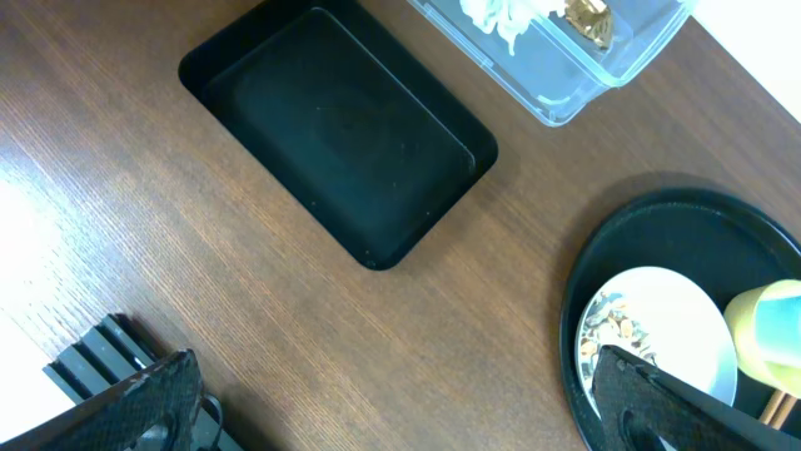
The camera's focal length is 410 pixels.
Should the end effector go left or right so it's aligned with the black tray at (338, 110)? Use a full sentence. The side of the gripper that the black tray at (338, 110) is on is the left.
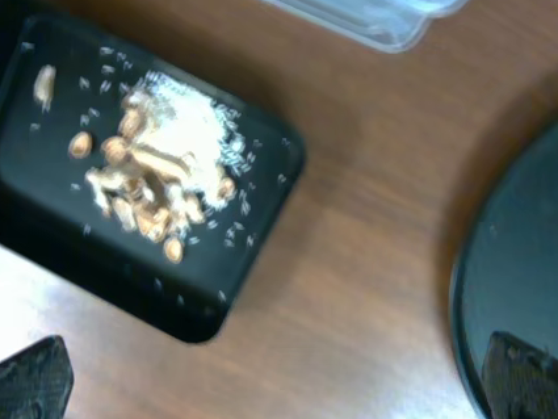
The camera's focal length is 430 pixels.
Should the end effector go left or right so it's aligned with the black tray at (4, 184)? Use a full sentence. The side of the gripper that the black tray at (4, 184) is on is the left.
